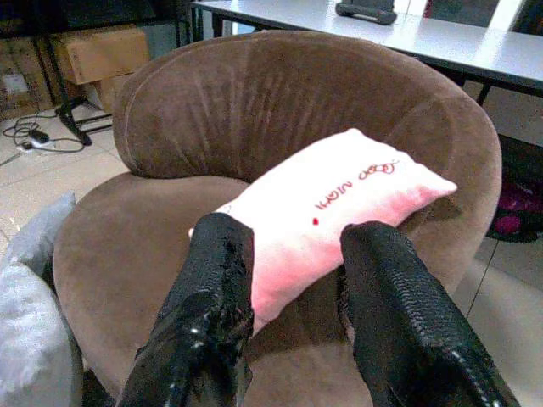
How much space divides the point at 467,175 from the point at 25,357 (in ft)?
2.188

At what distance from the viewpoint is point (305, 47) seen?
2.567 ft

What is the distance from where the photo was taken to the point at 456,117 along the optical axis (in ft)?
1.827

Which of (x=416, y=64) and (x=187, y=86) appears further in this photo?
(x=187, y=86)

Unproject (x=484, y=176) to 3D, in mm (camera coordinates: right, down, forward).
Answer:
(291, -32, 476)

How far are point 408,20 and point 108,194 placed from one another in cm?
109.2

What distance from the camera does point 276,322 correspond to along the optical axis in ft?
1.823

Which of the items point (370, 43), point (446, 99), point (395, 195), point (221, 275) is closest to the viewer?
point (221, 275)

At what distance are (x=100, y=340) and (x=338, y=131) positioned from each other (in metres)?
0.559

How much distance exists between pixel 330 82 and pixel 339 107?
0.063 metres

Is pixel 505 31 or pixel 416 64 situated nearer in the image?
pixel 416 64

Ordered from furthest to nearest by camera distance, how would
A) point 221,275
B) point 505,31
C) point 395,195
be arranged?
point 505,31
point 395,195
point 221,275

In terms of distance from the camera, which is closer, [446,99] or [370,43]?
[446,99]

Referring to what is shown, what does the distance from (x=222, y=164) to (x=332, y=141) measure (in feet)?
1.310

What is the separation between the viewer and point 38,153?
5.348 ft

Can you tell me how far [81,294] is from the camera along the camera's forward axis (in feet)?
1.884

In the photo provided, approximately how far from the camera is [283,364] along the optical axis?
0.524m

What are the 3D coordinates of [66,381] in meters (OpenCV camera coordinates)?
(-0.331, 0.291, 0.553)

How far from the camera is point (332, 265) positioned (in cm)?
45.2

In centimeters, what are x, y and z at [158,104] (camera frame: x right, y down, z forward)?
(-27.0, -22.4, 81.2)

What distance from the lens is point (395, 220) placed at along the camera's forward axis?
43.7 cm

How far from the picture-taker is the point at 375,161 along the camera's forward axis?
47.4 centimetres

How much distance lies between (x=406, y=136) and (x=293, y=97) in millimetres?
285
